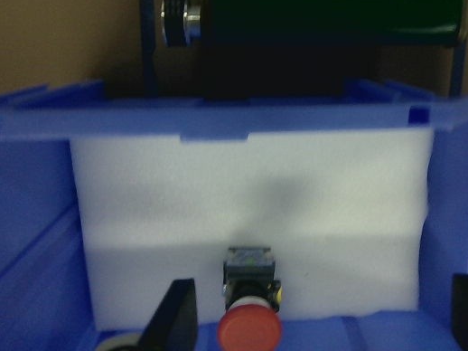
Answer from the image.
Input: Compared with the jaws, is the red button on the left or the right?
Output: Left.
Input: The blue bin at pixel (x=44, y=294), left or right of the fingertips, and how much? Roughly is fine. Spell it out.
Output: Left by sixteen centimetres.
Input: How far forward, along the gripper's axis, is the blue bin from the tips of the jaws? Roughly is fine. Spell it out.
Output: Nine centimetres.
